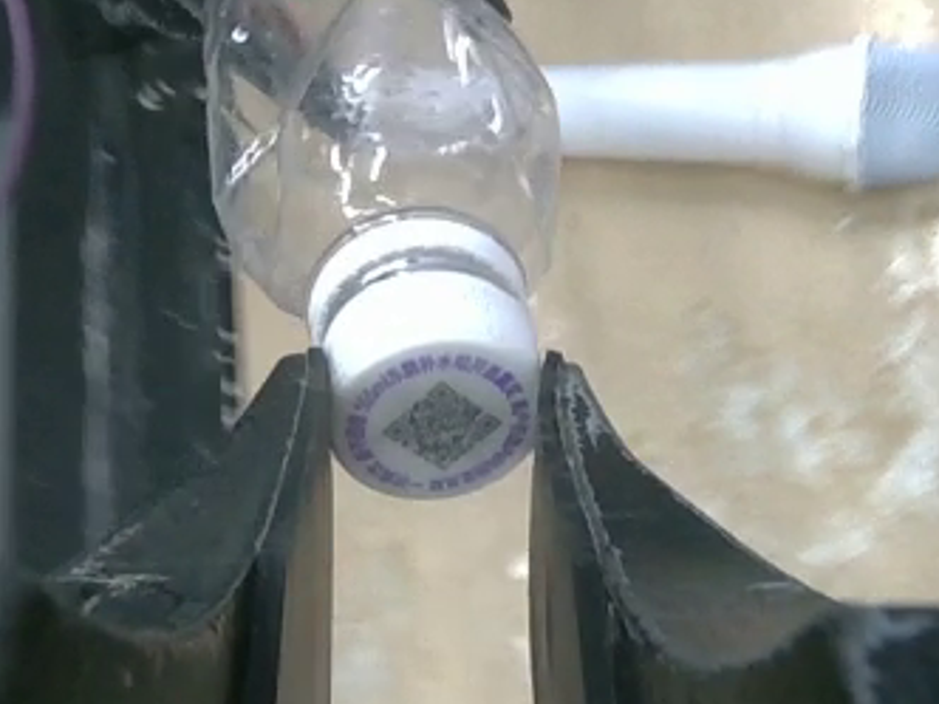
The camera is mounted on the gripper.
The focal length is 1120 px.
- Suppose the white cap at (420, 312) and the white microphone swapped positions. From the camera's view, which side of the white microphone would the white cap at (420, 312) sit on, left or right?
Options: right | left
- right
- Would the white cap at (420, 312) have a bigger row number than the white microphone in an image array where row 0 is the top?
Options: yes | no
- yes
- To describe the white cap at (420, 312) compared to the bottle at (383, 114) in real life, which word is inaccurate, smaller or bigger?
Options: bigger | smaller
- bigger
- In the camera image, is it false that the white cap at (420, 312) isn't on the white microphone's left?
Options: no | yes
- yes
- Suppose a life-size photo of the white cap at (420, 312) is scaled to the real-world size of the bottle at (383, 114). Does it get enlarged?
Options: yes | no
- yes
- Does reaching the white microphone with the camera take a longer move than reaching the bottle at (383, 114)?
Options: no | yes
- yes
